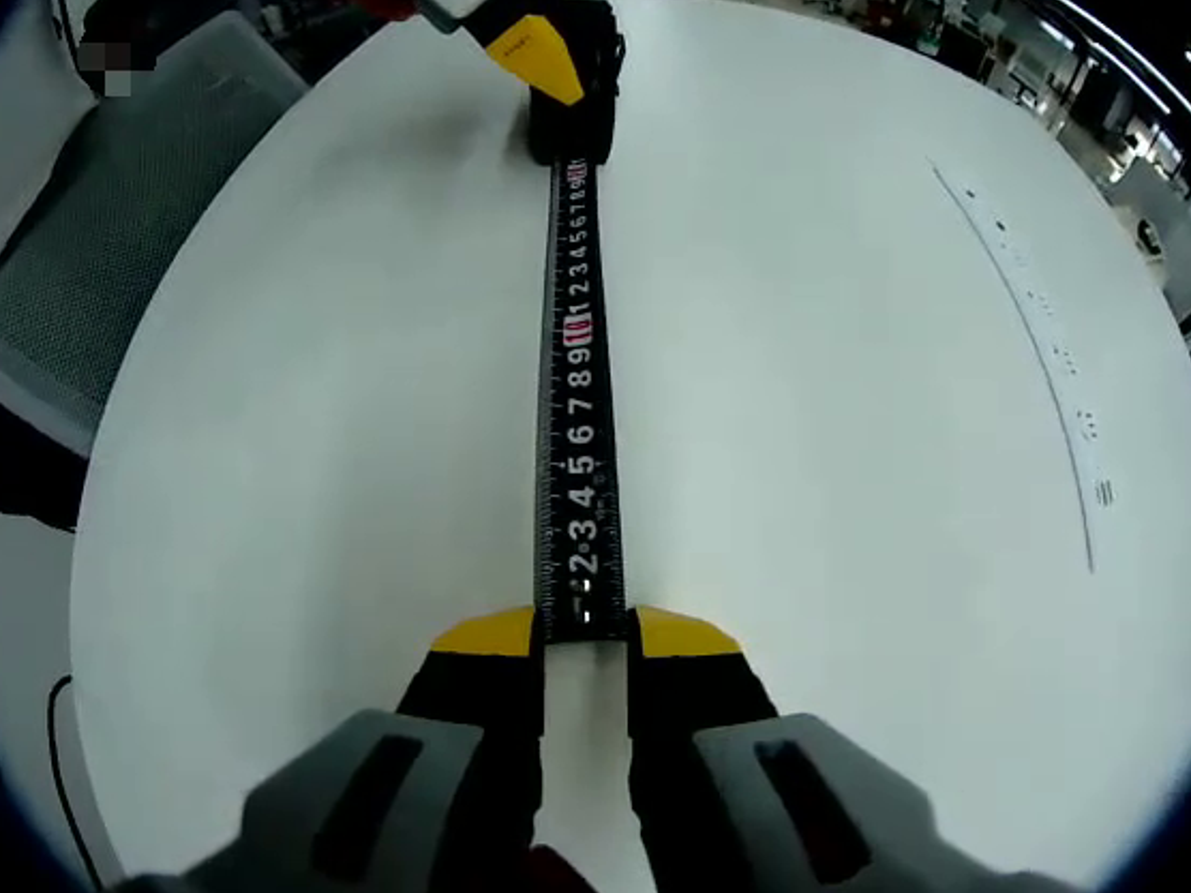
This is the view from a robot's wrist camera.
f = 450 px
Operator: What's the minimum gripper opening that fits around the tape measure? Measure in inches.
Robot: 0.9 in
